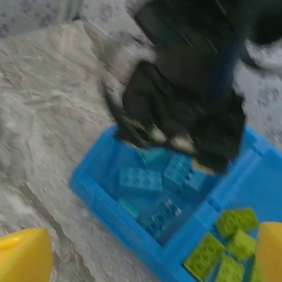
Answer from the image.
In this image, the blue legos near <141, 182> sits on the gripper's left.
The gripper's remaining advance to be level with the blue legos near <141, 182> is 31 cm.
